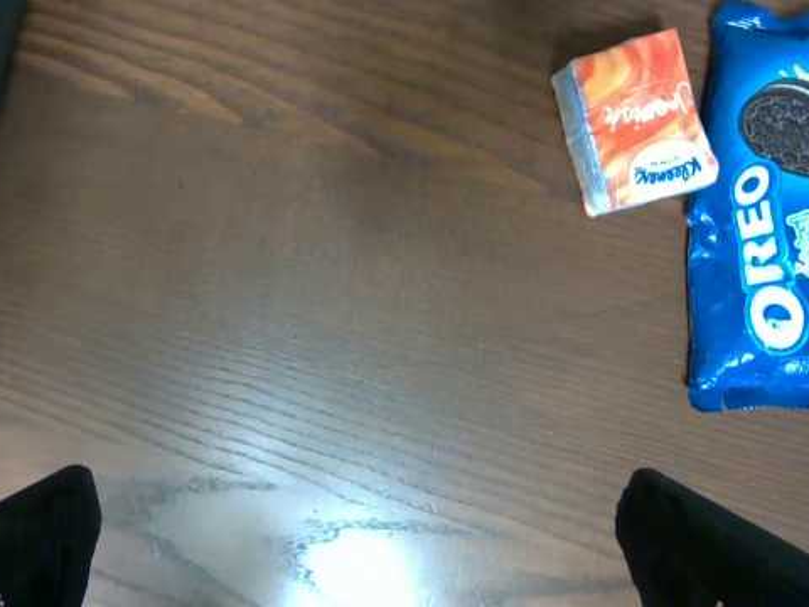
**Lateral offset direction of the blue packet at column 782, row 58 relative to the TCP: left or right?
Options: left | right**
right

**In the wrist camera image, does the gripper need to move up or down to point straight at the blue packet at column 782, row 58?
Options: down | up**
up

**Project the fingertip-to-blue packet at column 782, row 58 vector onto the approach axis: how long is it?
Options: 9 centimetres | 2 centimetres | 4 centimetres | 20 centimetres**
20 centimetres

